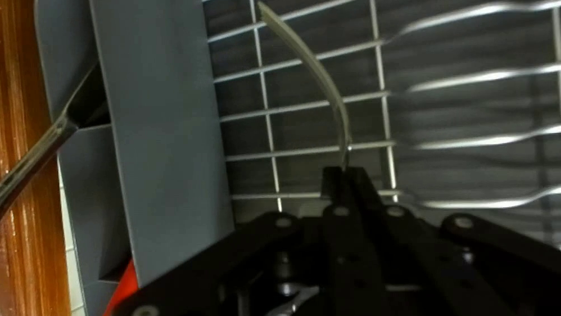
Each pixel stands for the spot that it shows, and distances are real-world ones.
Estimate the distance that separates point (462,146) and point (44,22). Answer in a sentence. It's about 10.5 inches.
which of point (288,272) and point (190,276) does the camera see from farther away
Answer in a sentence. Point (288,272) is deeper.
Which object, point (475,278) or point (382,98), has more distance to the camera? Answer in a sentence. Point (382,98) is the farther one.
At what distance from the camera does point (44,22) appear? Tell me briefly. Roughly 9.5 inches from the viewpoint.
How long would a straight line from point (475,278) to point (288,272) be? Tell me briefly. Estimated: 2.0 inches.
